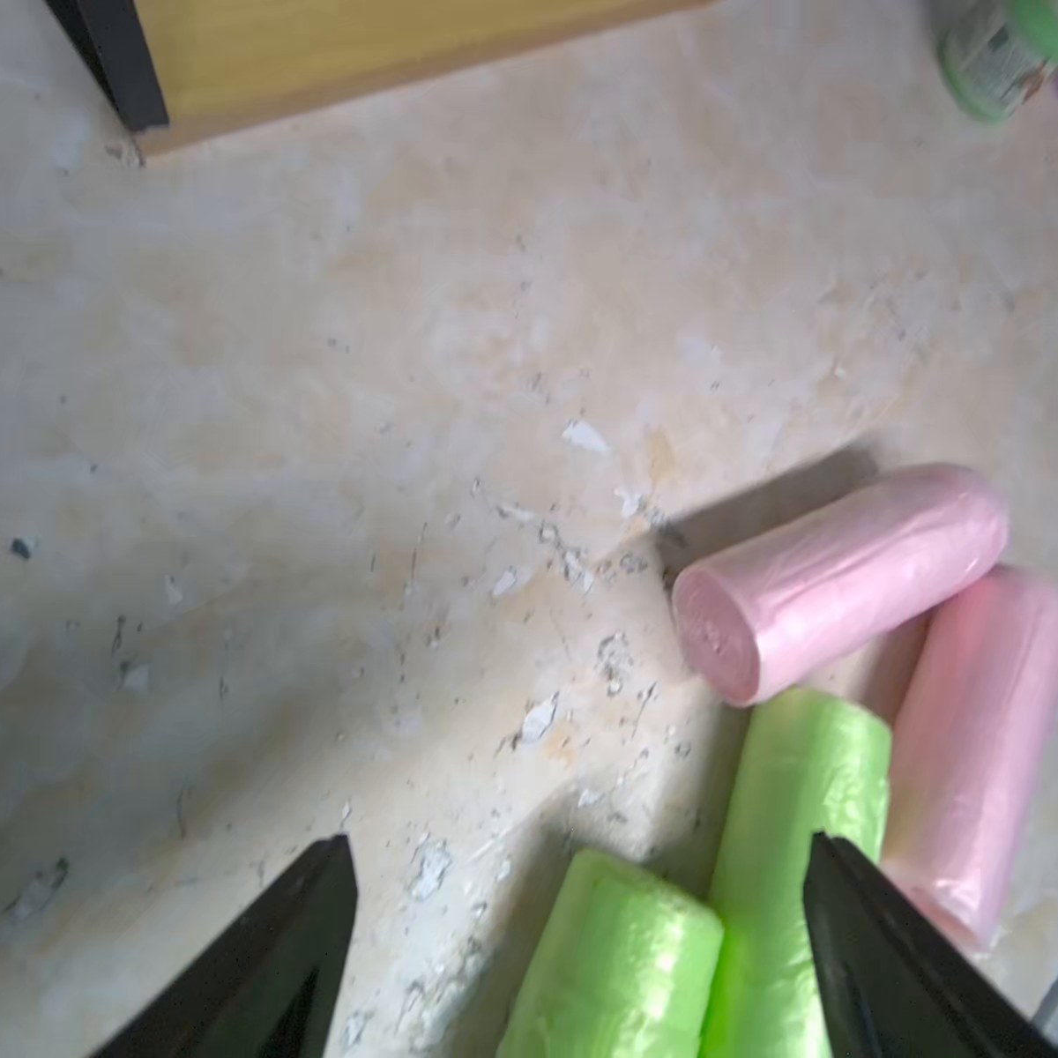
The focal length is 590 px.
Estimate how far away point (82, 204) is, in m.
0.189
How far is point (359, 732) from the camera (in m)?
0.185
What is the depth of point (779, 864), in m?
0.183
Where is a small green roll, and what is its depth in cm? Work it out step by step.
Position in the image: (616, 982)
Edges: (536, 950), (705, 1007)
Apparent span = √((705 - 536)² + (1007 - 950)²) = 178 px
Real span ≈ 5.0 cm
Distance from the camera = focal length × real span / apparent span = 590 × 5.0 / 178 = 16.6 cm
